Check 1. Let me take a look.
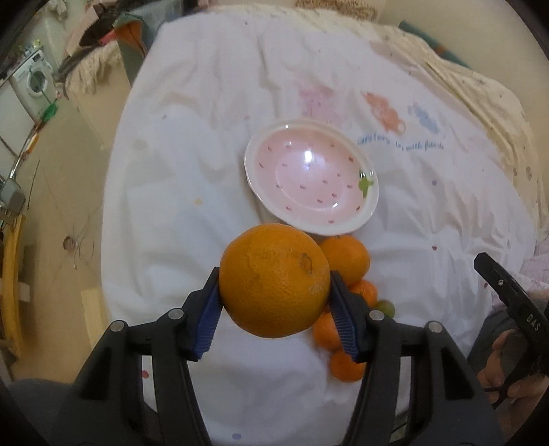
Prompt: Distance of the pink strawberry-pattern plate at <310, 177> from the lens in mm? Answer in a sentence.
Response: The range from the camera to the pink strawberry-pattern plate at <310, 177> is 312 mm.

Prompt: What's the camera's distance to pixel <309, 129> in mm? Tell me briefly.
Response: From the lens, pixel <309, 129> is about 325 mm away.

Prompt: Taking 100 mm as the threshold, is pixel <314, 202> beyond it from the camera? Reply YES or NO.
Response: YES

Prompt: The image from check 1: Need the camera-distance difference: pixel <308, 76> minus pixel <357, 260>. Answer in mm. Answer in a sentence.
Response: Taking pixel <357, 260> as the reference, pixel <308, 76> is farther away by 198 mm.

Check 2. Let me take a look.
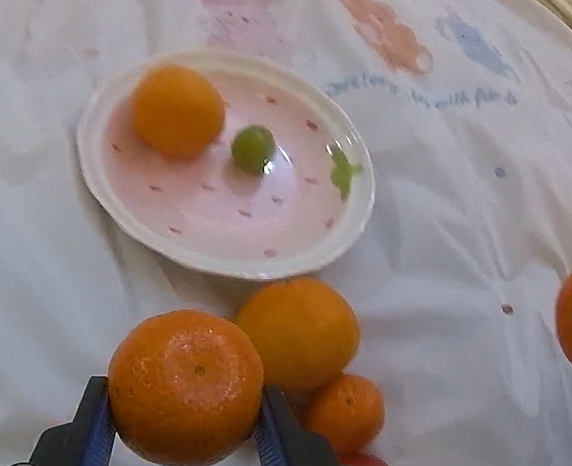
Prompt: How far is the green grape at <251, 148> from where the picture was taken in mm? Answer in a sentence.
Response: Along the camera's viewing axis, the green grape at <251, 148> is 289 mm out.

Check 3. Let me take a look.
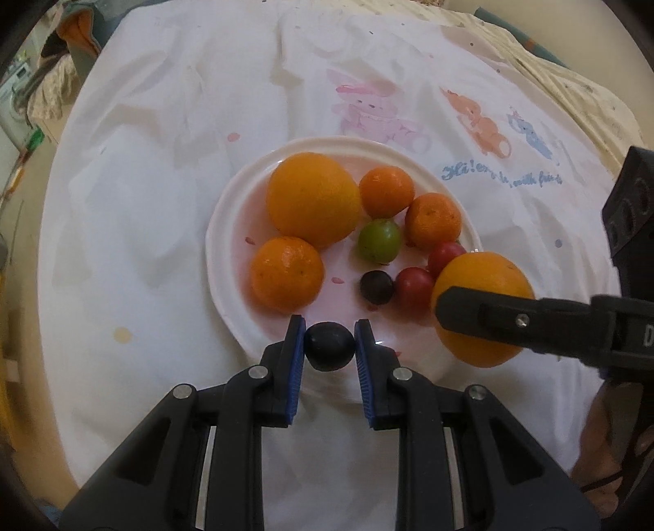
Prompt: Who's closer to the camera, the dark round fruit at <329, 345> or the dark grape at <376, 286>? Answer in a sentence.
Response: Comparing the dark round fruit at <329, 345> with the dark grape at <376, 286>, the nearer to the camera is the dark round fruit.

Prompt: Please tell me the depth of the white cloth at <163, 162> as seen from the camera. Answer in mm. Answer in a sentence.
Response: The camera depth at the white cloth at <163, 162> is 168 mm.

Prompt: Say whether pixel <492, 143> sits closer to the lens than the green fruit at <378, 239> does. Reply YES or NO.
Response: NO

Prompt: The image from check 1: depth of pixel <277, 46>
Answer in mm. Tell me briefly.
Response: The z-distance from the camera to pixel <277, 46> is 434 mm.

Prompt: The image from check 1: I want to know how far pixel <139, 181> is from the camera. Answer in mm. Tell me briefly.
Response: The distance from the camera to pixel <139, 181> is 248 mm.

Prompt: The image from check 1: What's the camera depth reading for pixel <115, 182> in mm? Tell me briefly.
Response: Measured from the camera, pixel <115, 182> is 255 mm away.

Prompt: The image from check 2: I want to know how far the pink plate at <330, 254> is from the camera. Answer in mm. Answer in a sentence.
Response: The pink plate at <330, 254> is at a depth of 258 mm.

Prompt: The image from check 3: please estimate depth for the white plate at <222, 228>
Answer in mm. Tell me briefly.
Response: The depth of the white plate at <222, 228> is 147 mm.

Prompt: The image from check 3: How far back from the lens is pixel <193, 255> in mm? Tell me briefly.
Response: Pixel <193, 255> has a depth from the camera of 141 mm.

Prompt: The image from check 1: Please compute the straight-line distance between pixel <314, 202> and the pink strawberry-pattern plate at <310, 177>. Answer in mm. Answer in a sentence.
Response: The pink strawberry-pattern plate at <310, 177> lies at a distance from pixel <314, 202> of about 44 mm.

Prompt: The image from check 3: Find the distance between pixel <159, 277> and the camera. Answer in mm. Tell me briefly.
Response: Measured from the camera, pixel <159, 277> is 131 mm away.

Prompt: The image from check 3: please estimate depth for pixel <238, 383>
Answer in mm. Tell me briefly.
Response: In camera coordinates, pixel <238, 383> has a depth of 72 mm.

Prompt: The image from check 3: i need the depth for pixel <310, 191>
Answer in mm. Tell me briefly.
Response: The range from the camera to pixel <310, 191> is 137 mm.

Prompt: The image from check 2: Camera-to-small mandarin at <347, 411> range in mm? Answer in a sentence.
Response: The small mandarin at <347, 411> is at a depth of 205 mm.

